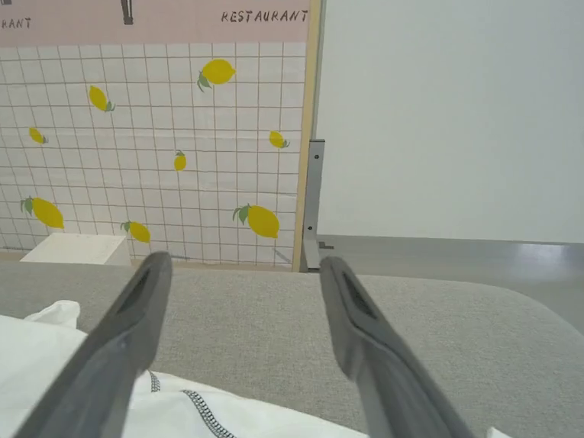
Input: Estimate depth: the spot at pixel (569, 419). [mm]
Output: Maybe 321 mm.
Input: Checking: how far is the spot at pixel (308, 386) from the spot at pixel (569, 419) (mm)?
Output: Roughly 207 mm in a straight line.
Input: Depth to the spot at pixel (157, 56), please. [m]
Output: 0.792 m, roughly.
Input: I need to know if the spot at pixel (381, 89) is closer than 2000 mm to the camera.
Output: Yes
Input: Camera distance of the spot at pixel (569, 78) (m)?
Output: The spot at pixel (569, 78) sits about 1.022 m away.
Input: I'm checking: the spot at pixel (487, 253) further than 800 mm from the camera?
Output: Yes
